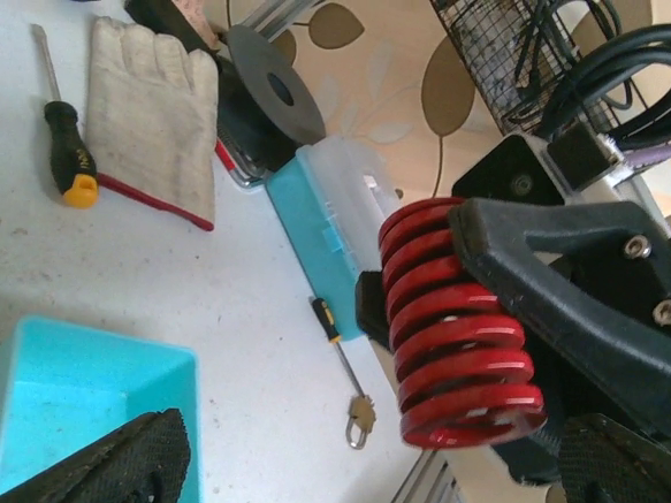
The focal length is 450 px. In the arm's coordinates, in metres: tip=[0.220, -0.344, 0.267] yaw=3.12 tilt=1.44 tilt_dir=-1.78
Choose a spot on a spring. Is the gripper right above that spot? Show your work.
Spring: pixel (464, 368)
Where the gripper would land: (378, 439)
Offset right in the picture ≈ -0.005 m (measured parallel to the ground, though from here the point appears right of the landing spot)
Offset up in the picture ≈ 0.004 m
Picture right, in the arm's axes = (cos(yaw), sin(yaw)) = (cos(3.12), sin(3.12)) = (-1.000, 0.022)
Picture up, in the arm's axes = (-sin(yaw), cos(yaw)) = (-0.022, -1.000)
Move = offset right · picture right + offset up · picture up = -0.005 · (-1.000, 0.022) + 0.004 · (-0.022, -1.000) = (0.005, -0.004) m
Target = tip + move = (0.220, -0.344) + (0.005, -0.004) = (0.225, -0.348) m
Distance to move = √(0.005² + (-0.004)²) = 0.006 m
Lined up (within 0.02 m)? 0.006 < 0.02, so yes
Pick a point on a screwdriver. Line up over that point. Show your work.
Screwdriver: pixel (73, 164)
Where the gripper would land: (378, 439)
Offset right in the picture ≈ -0.094 m
Offset up in the picture ≈ 0.276 m
Picture right, in the arm's axes = (cos(yaw), sin(yaw)) = (cos(3.12), sin(3.12)) = (-1.000, 0.022)
Picture up, in the arm's axes = (-sin(yaw), cos(yaw)) = (-0.022, -1.000)
Move = offset right · picture right + offset up · picture up = -0.094 · (-1.000, 0.022) + 0.276 · (-0.022, -1.000) = (0.088, -0.278) m
Target = tip + move = (0.220, -0.344) + (0.088, -0.278) = (0.308, -0.622) m
Distance to move = √(0.088² + (-0.278)²) = 0.292 m
Lined up already (within 0.02 m)? 0.292 ≥ 0.02, so no
